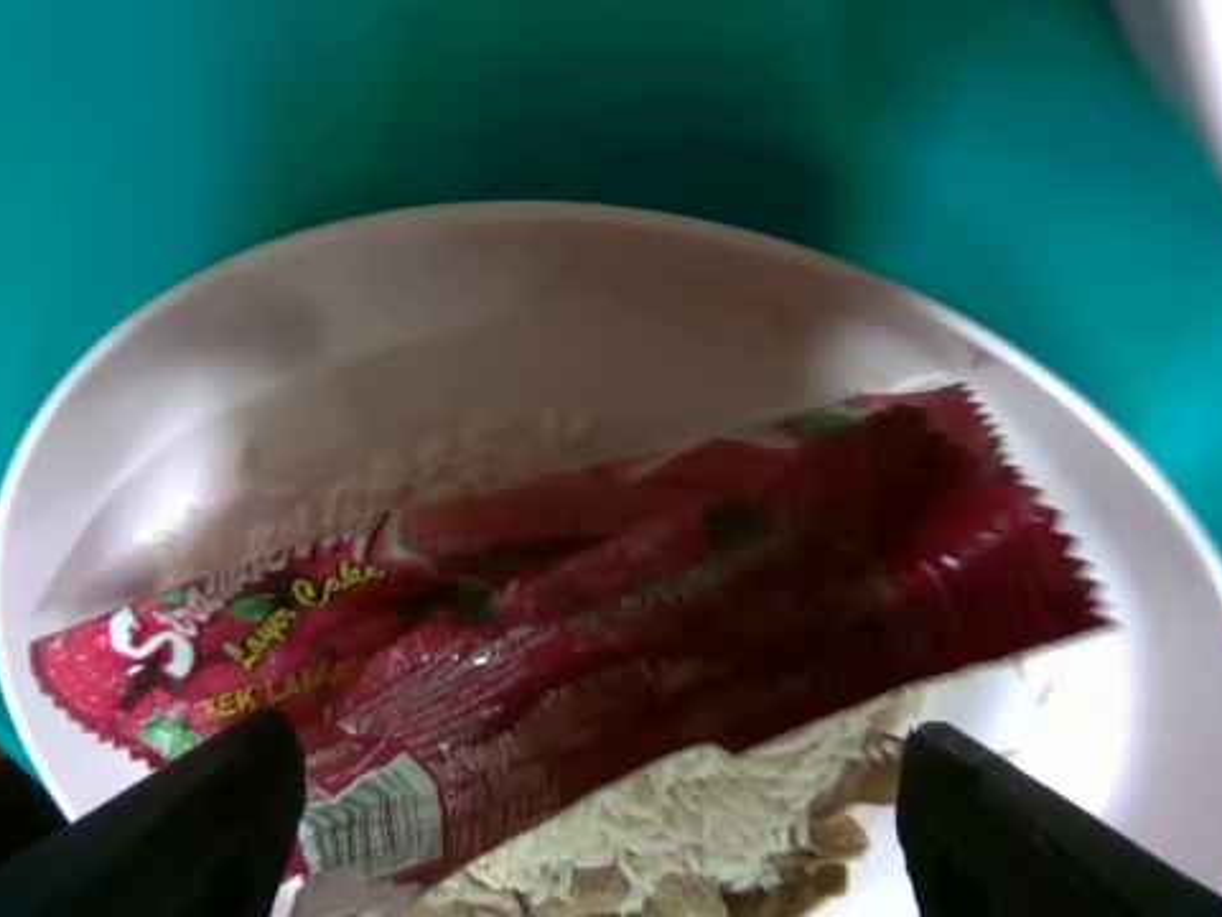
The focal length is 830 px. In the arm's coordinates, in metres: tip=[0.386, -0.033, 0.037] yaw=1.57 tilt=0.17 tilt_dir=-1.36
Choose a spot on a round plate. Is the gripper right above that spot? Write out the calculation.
Round plate: pixel (411, 319)
Going straight down, the gripper lands at: (638, 568)
Offset right in the picture: about -0.029 m
Offset up in the picture: about 0.041 m
Picture right, in the arm's axes = (cos(yaw), sin(yaw)) = (cos(1.57), sin(1.57)) = (0.001, 1.000)
Picture up, in the arm's axes = (-sin(yaw), cos(yaw)) = (-1.000, 0.001)
Move = offset right * picture right + offset up * picture up = -0.029 * (0.001, 1.000) + 0.041 * (-1.000, 0.001) = (-0.041, -0.029) m
Goal = tip + move = (0.386, -0.033) + (-0.041, -0.029) = (0.345, -0.062) m
Distance to move = sqrt((-0.041)^2 + (-0.029)^2) = 0.050 m
Lined up (within 0.02 m)? 0.050 >= 0.02, so no
